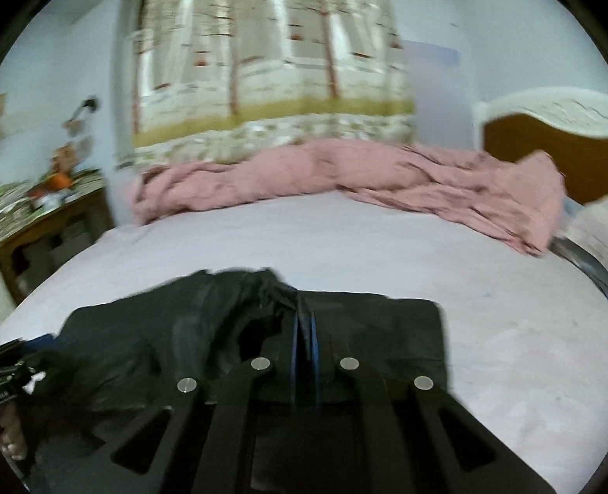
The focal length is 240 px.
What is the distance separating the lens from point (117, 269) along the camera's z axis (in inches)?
20.26

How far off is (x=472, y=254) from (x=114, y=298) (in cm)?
76.3

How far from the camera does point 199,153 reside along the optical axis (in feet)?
3.728

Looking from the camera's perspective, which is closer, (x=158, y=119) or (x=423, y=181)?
(x=423, y=181)

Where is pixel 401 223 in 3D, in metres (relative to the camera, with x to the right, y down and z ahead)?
(0.250, -0.061, 0.580)

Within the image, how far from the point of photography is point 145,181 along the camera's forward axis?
863 millimetres

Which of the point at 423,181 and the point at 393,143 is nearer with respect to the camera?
the point at 423,181

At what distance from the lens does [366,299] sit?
259 mm

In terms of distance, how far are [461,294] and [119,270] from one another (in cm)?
77.4

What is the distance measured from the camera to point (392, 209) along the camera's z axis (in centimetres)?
67.6

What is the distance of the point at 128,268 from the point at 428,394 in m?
0.685

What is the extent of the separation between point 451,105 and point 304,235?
49.71 inches

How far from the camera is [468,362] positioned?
0.661 feet

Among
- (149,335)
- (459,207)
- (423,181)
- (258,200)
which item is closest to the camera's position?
(149,335)

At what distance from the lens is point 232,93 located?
3.472 feet

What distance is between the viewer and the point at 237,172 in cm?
93.1

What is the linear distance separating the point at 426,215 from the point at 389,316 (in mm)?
496

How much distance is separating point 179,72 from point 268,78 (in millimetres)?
525

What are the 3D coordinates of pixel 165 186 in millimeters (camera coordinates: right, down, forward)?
(-592, -261, 882)

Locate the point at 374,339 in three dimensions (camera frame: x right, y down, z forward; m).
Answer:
(0.065, 0.084, 0.202)

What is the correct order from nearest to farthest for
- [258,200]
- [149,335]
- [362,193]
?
[149,335]
[362,193]
[258,200]

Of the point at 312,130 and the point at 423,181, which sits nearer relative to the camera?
the point at 423,181

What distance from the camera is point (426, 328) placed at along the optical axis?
0.662 feet
